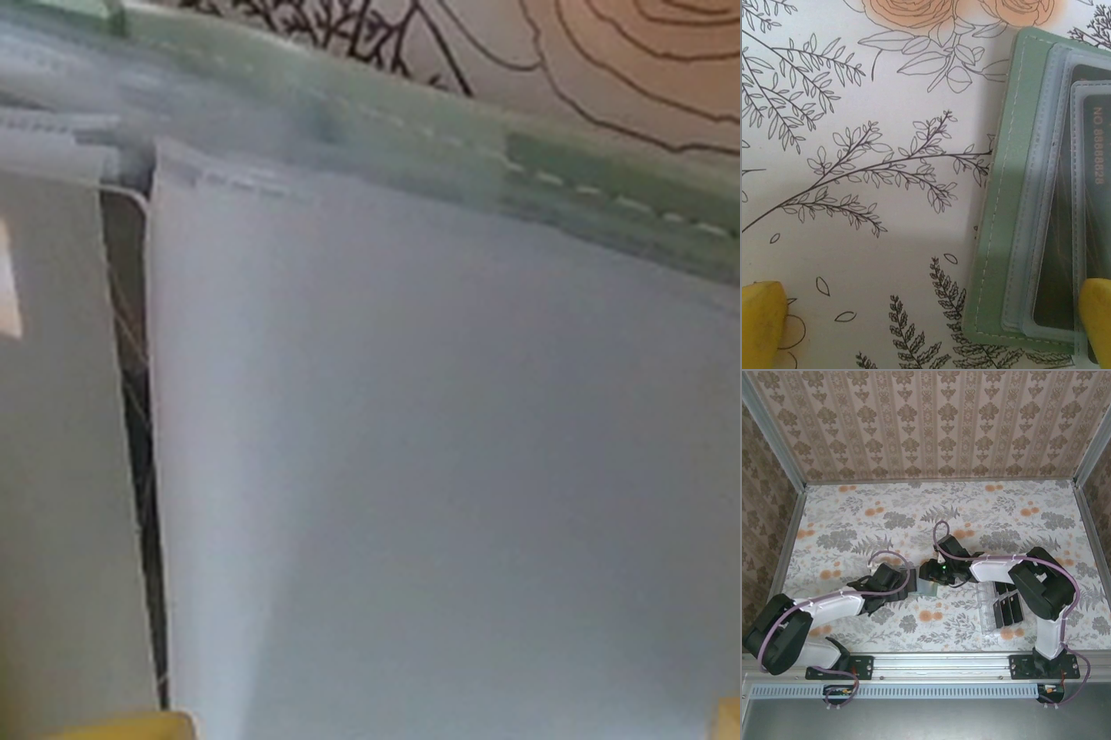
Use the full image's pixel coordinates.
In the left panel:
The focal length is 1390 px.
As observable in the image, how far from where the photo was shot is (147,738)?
8.7cm

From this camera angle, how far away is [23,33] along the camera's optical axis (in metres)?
0.133

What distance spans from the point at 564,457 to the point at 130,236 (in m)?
0.047

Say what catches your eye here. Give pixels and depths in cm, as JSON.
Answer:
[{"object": "sleeves", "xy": [507, 492], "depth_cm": 10.0}]

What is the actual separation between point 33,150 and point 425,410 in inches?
2.05

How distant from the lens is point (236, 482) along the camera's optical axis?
11.6 cm

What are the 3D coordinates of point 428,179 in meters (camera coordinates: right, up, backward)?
(0.004, 0.014, -0.102)

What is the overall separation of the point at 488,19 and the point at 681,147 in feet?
0.060

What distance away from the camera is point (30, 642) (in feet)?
0.509

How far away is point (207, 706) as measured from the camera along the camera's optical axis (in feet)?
0.417

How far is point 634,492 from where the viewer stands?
94 millimetres

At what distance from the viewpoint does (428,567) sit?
10.6 cm

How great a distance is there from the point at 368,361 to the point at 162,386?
26 mm

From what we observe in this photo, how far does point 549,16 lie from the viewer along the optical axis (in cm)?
9.6

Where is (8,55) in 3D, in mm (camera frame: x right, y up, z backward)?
(-35, 30, -134)
